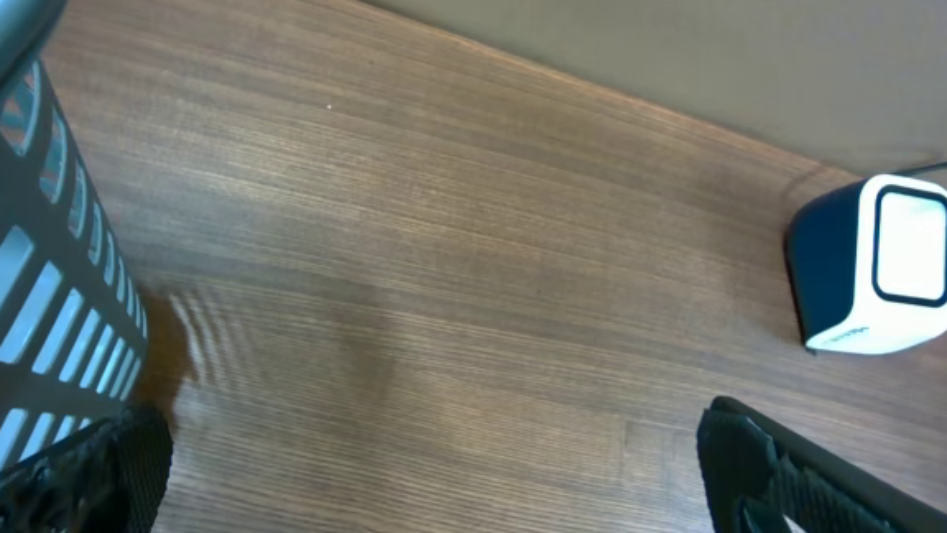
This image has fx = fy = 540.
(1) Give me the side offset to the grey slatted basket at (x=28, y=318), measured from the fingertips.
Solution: left 10.9 centimetres
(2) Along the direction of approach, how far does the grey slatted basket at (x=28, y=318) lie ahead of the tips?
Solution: 4.7 centimetres
